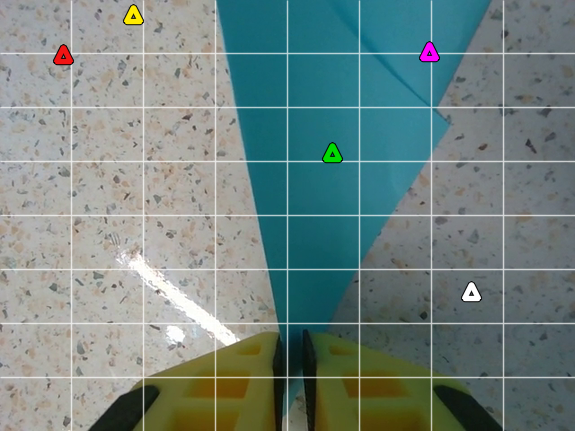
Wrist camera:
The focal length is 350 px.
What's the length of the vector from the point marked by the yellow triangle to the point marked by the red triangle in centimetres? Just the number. 2.9
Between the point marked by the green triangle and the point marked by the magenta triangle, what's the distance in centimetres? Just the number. 3.9
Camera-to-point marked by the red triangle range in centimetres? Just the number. 12.3
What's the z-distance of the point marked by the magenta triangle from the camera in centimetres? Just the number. 10.0
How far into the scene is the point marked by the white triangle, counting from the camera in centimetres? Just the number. 9.7
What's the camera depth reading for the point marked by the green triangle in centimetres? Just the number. 10.5
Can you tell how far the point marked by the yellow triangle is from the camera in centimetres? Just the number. 11.8
